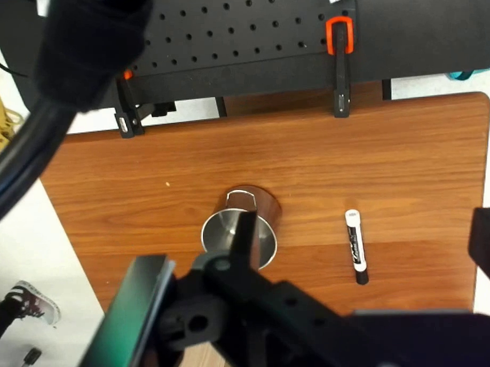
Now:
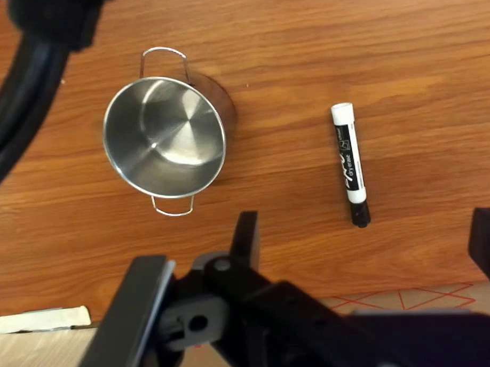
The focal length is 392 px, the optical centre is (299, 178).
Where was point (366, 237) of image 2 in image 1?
[366, 288]
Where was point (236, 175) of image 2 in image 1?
[279, 245]
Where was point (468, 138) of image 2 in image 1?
[438, 235]
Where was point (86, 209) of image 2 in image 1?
[176, 258]
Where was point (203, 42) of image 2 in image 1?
[262, 169]
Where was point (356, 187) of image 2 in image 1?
[359, 262]
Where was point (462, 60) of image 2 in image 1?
[435, 190]
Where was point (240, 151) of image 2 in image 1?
[283, 232]
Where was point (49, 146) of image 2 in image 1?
[155, 220]
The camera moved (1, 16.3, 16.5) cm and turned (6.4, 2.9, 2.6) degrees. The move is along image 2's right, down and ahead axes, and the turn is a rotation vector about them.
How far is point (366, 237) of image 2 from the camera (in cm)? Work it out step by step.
In image 1: (366, 288)
Lens distortion: small
Without the rotation = (366, 288) rotated by (-6.4, -2.9, -2.6) degrees = (354, 333)
Disparity in y = 333 - 237 = 96 px
Pixels from centre = 333 - 178 = 155 px
Depth = (focal length × move down - pixels from centre × move ahead) / disparity = (392 × 16.3 - 155 × 16.5) / 96 = (6389.6 - 2557.5) / 96 = 3832.1 / 96 = 39.9 cm
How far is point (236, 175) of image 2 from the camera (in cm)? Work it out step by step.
In image 1: (279, 245)
Lens distortion: small
Without the rotation = (279, 245) rotated by (-6.4, -2.9, -2.6) degrees = (262, 293)
Disparity in y = 293 - 175 = 118 px
Pixels from centre = 293 - 178 = 115 px
Depth = (focal length × move down - pixels from centre × move ahead) / disparity = (392 × 16.3 - 115 × 16.5) / 118 = (6389.6 - 1897.5) / 118 = 4492.1 / 118 = 38.1 cm
